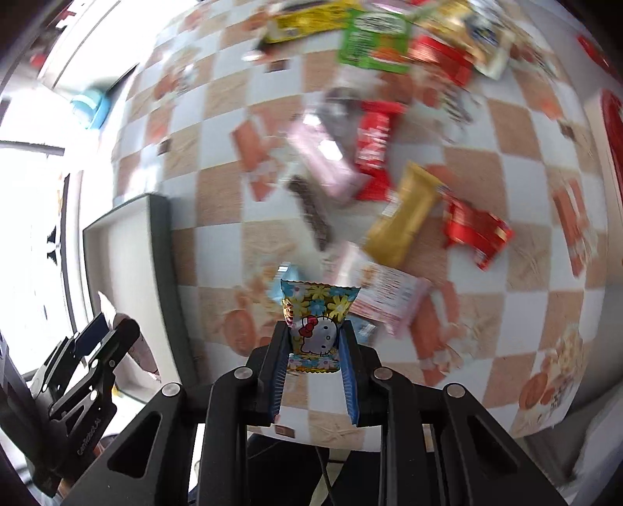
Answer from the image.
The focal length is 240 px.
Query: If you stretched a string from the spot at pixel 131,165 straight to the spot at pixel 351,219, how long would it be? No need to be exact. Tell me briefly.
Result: The spot at pixel 131,165 and the spot at pixel 351,219 are 14in apart.
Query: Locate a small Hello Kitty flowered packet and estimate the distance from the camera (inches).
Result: 315,324, 4in
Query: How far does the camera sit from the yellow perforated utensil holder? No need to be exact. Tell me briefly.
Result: I can't tell, because I don't see any yellow perforated utensil holder.
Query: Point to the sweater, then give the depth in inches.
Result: I can't find the sweater in this picture.
